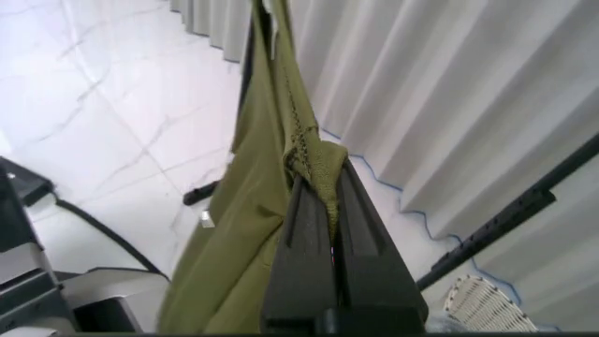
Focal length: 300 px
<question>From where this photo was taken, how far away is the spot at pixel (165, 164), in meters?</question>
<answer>The spot at pixel (165, 164) sits about 1.236 m away.</answer>
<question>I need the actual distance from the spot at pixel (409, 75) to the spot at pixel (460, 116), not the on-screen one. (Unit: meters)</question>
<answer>My estimate is 0.257 m.</answer>
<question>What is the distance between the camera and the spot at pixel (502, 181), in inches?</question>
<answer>41.5 in, roughly.</answer>
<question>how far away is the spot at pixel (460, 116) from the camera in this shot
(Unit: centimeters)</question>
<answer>Its depth is about 110.9 cm.</answer>
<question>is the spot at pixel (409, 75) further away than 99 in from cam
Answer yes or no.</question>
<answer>no</answer>
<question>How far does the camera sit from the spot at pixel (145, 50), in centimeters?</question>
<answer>175.6 cm from the camera.</answer>
